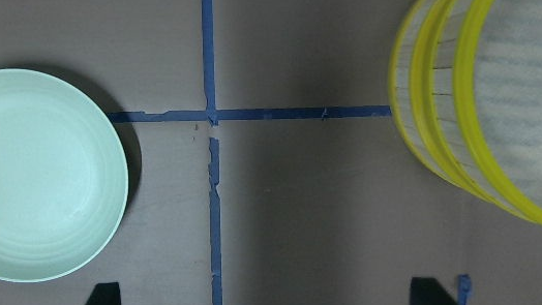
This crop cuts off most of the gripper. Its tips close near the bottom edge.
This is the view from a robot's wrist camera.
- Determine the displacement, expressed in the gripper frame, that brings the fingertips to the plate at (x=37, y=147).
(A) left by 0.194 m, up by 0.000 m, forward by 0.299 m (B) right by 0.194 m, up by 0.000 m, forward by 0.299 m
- A
